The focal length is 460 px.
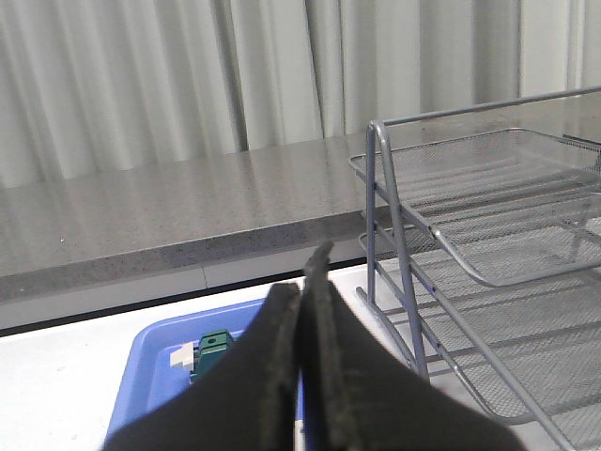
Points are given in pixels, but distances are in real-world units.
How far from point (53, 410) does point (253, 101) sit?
33.94 inches

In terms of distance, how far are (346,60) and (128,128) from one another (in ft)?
1.927

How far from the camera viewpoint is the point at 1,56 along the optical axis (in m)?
1.116

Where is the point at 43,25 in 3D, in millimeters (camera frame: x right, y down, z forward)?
(-610, -424, 1100)

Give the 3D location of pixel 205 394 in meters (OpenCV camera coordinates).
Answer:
(-0.015, 0.029, 0.070)

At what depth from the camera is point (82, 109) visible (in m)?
1.181

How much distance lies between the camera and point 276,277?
747 millimetres

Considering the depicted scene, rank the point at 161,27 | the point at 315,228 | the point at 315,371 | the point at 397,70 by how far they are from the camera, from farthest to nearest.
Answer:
the point at 397,70 > the point at 161,27 > the point at 315,228 > the point at 315,371

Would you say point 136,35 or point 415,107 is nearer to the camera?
point 136,35

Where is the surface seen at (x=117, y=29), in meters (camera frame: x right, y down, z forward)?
(-0.444, -0.423, 1.123)

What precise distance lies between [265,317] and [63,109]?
4.060ft

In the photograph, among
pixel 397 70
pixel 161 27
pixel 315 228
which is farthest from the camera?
pixel 397 70

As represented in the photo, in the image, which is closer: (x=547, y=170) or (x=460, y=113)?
(x=460, y=113)

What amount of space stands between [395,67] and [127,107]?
71.3 cm

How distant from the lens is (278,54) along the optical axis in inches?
46.21

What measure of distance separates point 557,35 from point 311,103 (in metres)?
0.692

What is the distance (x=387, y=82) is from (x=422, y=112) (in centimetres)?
13.0

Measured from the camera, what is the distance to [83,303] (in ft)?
2.300

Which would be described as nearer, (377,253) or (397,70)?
(377,253)

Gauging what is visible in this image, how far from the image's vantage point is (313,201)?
0.786 meters

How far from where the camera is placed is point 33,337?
672 mm

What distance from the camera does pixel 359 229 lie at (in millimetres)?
731

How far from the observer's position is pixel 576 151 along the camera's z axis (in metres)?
0.565
